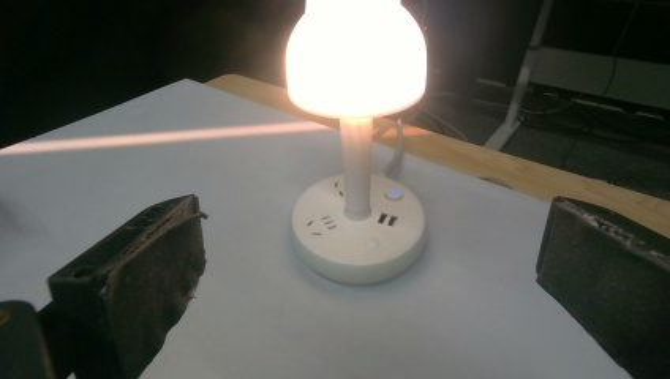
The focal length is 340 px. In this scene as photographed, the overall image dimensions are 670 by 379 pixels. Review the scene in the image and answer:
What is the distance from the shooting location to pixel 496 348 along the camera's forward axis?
232mm

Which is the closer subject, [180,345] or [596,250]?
[596,250]

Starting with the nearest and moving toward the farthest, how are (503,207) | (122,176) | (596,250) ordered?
(596,250) → (503,207) → (122,176)

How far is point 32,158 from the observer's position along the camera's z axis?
17.12 inches

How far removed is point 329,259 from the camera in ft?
0.857

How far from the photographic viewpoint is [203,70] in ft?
2.692

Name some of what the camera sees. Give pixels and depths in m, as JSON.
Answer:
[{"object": "lit blue button", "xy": [392, 195], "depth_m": 0.312}]

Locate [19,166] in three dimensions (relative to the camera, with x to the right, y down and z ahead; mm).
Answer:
(-388, -28, 421)

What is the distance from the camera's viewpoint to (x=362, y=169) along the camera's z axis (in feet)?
0.850

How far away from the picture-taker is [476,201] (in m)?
0.349

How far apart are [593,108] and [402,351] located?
2256 mm

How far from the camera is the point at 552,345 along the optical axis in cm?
23.3

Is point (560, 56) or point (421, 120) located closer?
point (560, 56)

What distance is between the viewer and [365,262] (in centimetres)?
25.7

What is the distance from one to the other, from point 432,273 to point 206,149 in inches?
12.49

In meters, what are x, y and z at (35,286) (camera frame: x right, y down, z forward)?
(-0.248, 0.081, 0.283)

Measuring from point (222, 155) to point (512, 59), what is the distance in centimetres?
193.8

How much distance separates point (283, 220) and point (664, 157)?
1.977 metres
